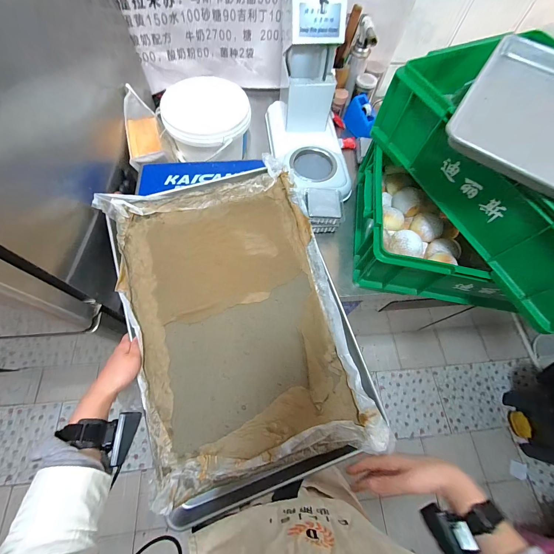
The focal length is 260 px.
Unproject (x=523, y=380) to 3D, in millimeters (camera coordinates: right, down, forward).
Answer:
(1214, 508, 1280)

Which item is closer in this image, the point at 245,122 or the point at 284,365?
the point at 284,365

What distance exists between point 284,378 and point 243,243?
10.65 inches

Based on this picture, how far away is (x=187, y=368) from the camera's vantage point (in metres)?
0.47

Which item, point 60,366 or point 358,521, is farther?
point 60,366

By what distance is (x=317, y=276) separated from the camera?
1.683 ft

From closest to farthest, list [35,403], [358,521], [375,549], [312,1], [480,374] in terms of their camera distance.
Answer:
[375,549], [358,521], [312,1], [35,403], [480,374]

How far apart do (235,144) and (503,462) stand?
171.2cm

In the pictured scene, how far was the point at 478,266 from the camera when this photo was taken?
0.63 m

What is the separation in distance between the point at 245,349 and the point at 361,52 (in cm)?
95.8

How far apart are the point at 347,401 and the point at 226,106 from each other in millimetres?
762

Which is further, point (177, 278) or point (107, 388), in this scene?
point (177, 278)

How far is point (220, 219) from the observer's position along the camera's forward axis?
0.54m

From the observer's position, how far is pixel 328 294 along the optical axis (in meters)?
0.49

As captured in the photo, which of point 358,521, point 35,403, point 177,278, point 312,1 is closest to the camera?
point 358,521

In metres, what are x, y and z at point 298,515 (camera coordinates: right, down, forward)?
(0.024, 0.270, 0.294)

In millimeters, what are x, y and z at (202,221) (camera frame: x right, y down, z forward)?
(-153, -115, 537)

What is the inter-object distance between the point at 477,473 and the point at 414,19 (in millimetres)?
1749

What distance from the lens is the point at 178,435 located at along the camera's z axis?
0.43m

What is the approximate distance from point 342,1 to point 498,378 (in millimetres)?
1635

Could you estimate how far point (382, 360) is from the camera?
4.227ft

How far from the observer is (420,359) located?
143.0 centimetres

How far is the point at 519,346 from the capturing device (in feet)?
4.44
